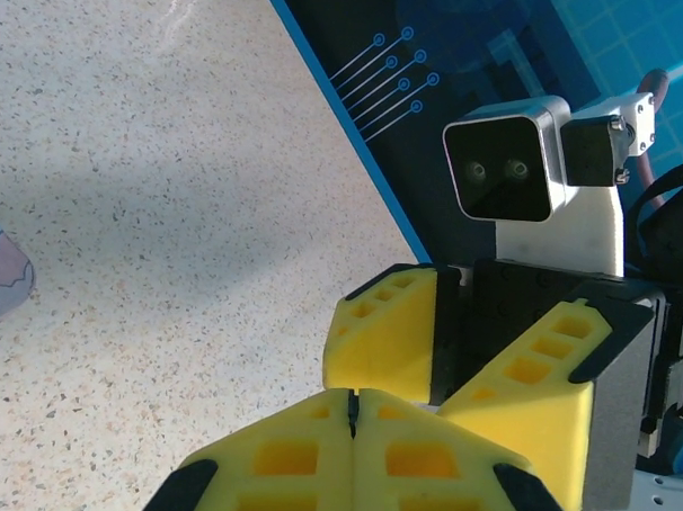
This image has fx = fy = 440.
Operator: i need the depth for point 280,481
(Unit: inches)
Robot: 2.3
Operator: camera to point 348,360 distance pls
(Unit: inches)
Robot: 6.0
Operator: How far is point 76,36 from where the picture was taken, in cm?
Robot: 33.4
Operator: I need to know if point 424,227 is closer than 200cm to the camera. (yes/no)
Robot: Yes.
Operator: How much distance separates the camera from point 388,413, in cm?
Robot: 8.0
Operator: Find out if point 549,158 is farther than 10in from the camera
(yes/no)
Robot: No.
